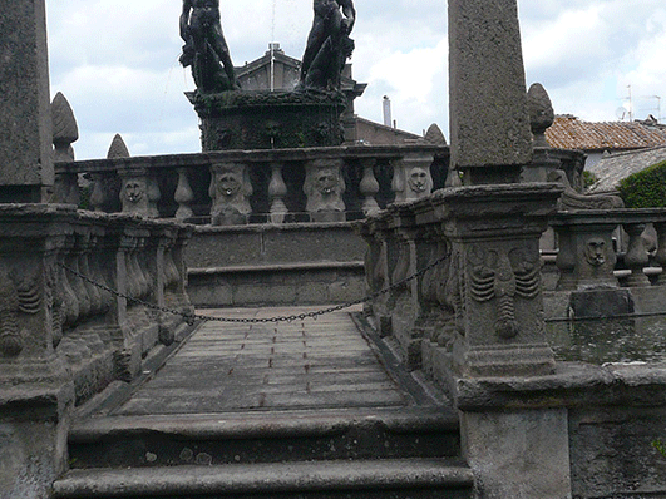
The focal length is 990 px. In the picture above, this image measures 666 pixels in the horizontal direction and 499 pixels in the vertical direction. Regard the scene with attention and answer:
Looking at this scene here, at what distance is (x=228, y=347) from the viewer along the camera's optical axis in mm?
8725

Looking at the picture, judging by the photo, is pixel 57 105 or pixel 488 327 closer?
pixel 488 327

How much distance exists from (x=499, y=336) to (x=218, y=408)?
1.69 metres

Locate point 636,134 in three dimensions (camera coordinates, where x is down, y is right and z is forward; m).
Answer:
(-6.60, 17.15, 57.76)

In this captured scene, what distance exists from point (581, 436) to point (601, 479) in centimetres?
21

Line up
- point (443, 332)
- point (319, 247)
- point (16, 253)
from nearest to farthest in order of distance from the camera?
point (16, 253) < point (443, 332) < point (319, 247)

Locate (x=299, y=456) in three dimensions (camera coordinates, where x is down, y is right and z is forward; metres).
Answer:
(1.01, -0.17, 4.92)

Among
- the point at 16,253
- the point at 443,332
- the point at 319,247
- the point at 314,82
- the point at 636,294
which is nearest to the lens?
the point at 16,253

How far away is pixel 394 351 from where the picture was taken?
7503 mm

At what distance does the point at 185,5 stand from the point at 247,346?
9.52 meters

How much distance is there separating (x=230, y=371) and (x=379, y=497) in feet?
8.84

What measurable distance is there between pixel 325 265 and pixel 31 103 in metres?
8.83

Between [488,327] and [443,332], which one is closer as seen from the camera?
[488,327]

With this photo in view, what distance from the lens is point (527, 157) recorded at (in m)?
4.88

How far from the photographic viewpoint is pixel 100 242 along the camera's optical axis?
6.16 m

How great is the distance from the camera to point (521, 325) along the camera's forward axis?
15.8 feet

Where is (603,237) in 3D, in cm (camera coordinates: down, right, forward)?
(-13, 266, 1009)

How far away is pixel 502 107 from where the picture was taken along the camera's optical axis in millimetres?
4864

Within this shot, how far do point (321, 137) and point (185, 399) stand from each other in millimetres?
10888

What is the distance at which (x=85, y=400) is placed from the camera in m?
5.38

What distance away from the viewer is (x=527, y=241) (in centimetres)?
479

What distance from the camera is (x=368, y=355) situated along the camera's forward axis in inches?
311

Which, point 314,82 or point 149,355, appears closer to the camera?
point 149,355
